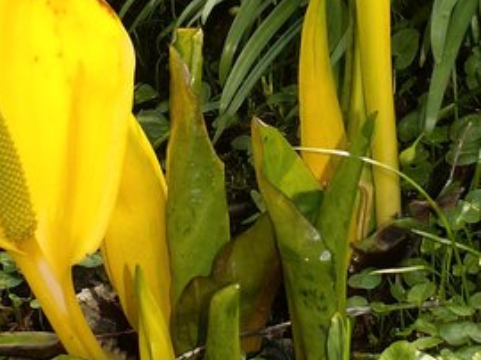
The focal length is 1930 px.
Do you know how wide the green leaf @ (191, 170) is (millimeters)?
33 millimeters
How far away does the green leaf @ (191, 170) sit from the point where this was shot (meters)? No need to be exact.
1.10 meters
